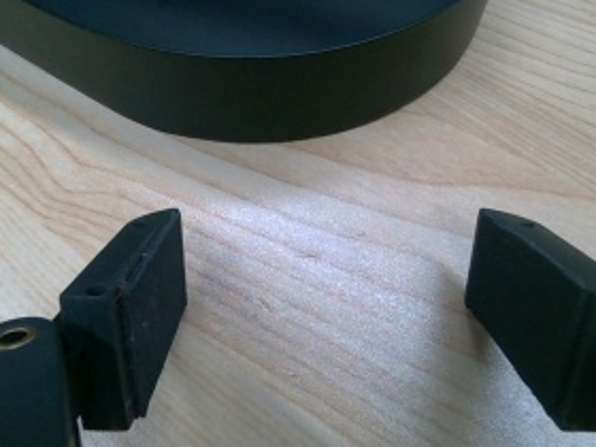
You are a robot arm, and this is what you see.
Looking through the camera, the point at (x=292, y=407) is about 9.4 centimeters away.
The distance from the camera to the point at (x=226, y=322) exceeds that to the point at (x=145, y=301) by 3.2 centimeters.
The depth of the point at (x=524, y=320) is 7.3 centimeters.
